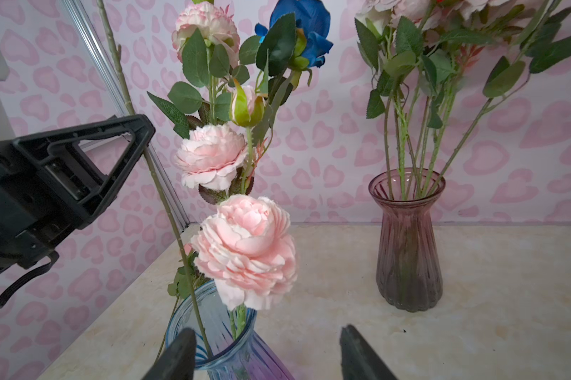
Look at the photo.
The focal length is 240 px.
toward the vase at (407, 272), the camera-relative depth direction for the pink rose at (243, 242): farther
In this photo, the way the pink rose must go, left or right, to reach the vase is right.
